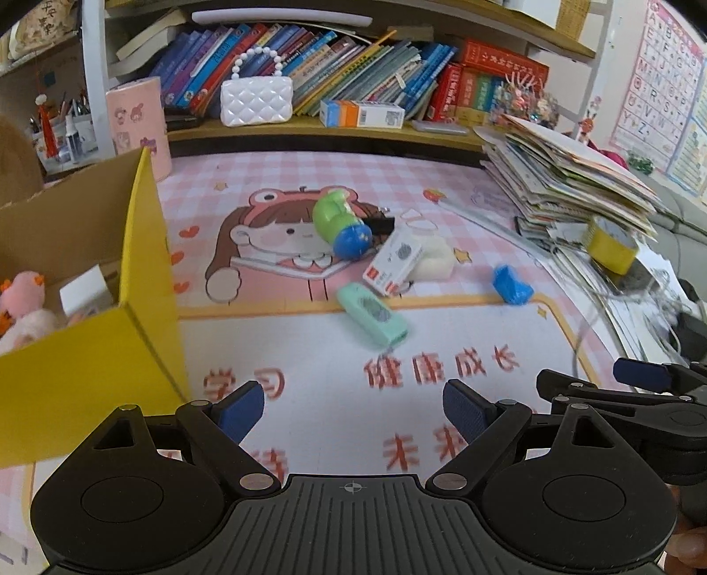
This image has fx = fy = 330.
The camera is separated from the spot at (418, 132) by 22 in.
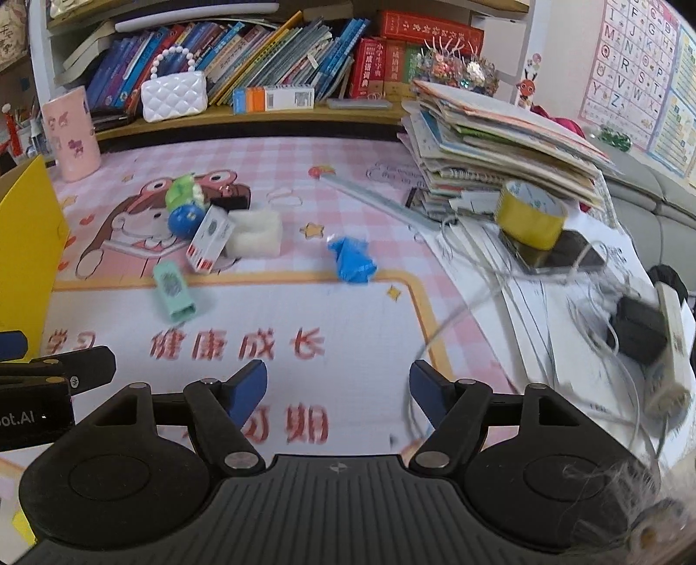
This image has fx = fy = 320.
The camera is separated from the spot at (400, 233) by 14 in.
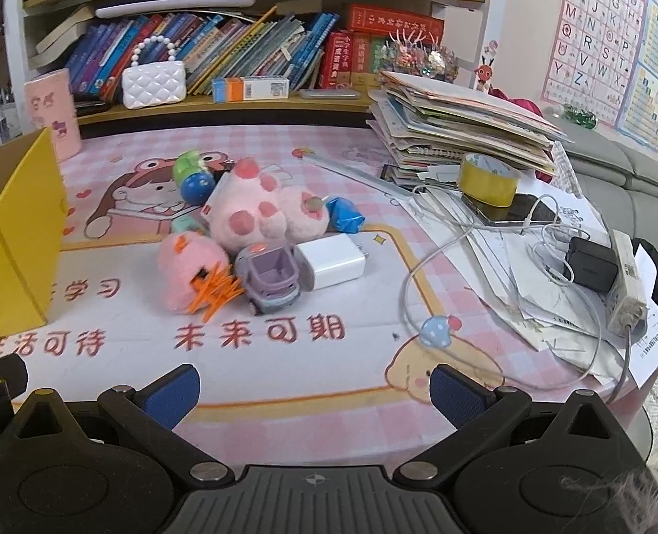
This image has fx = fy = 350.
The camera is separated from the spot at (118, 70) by 23 in.
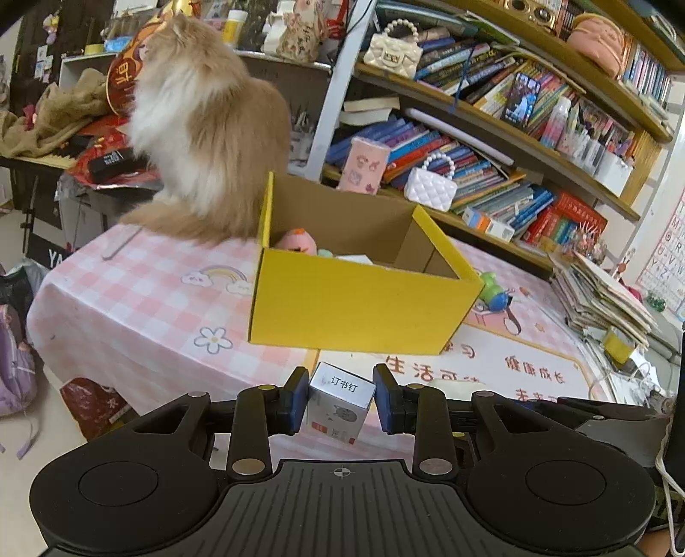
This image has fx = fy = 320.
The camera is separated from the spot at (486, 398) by 4 in.
